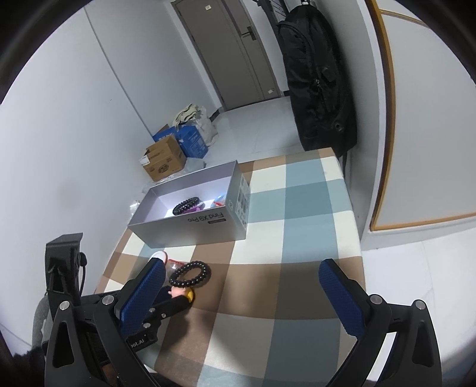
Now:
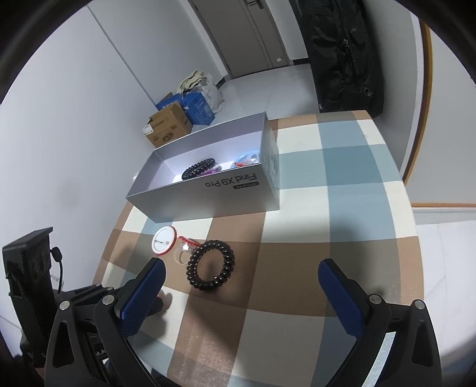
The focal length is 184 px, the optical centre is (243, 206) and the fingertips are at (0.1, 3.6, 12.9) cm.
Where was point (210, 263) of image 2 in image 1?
[192, 278]
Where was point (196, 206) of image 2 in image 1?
[183, 236]
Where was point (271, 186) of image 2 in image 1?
[236, 222]
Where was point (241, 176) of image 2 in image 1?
[213, 215]
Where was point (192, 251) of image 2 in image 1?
[178, 269]
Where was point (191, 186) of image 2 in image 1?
[178, 220]
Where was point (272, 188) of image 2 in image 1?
[237, 223]
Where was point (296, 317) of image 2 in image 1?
[253, 319]
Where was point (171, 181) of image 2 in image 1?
[164, 214]
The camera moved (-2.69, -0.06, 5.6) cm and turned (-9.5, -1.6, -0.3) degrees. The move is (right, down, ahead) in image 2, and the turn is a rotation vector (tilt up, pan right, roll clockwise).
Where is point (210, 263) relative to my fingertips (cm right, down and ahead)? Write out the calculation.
Match in image 1: (192, 278)
Lens distortion: too large to triangulate
Estimated depth: about 17.7 cm
Right of the camera: about -3.3 cm
Down from the camera: about 5.7 cm
From the fingertips = (right, down, depth) - fingertips = (-3.3, 5.7, 17.7) - (0.1, 3.6, 12.9) = (-3.4, 2.1, 4.8) cm
Would the fingertips close on that exact spot? no
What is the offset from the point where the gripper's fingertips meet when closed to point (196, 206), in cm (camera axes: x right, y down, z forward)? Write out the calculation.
Match in image 1: (183, 236)
Lens distortion: small
Corrected for the turn = (183, 236) rotated by (9.5, 1.6, 0.3) degrees = (189, 205)
Parallax in x = 189 - 196 = -7 px, too small to triangulate
Estimated depth: about 19.7 cm
Right of the camera = (x - centre x) * depth / focal length = (196 - 243) * 19.7 / 184 = -5.0 cm
Down from the camera = (y - centre y) * depth / focal length = (206 - 206) * 19.7 / 184 = 0.0 cm
From the fingertips = (right, down, depth) - fingertips = (-5.0, 0.0, 19.7) - (0.1, 3.6, 12.9) = (-5.1, -3.6, 6.8) cm
Would the fingertips close on that exact spot? no
